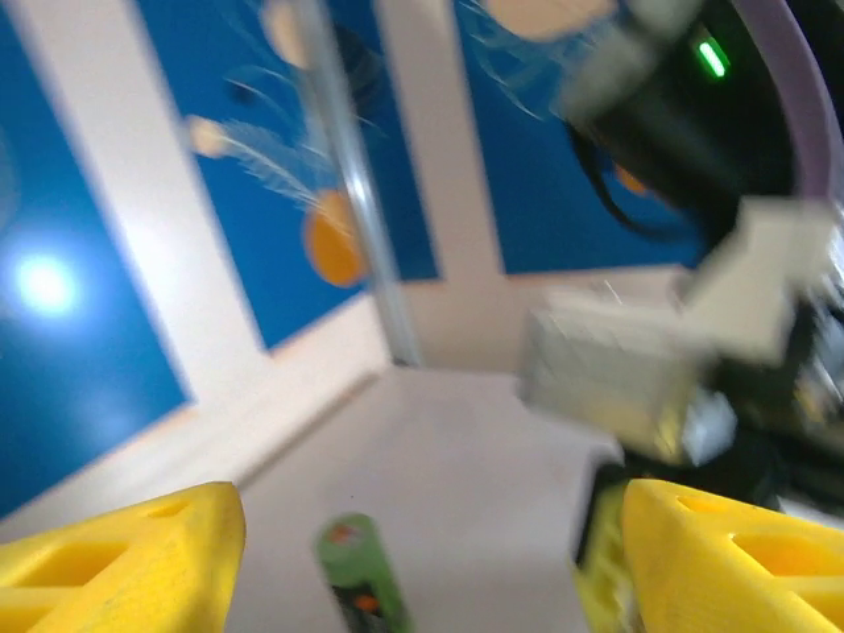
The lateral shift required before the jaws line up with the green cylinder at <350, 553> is 5.5 centimetres left.
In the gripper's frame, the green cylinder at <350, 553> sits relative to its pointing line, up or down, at 24.4 centimetres down.
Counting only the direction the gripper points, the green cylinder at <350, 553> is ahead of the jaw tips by 19.2 centimetres.
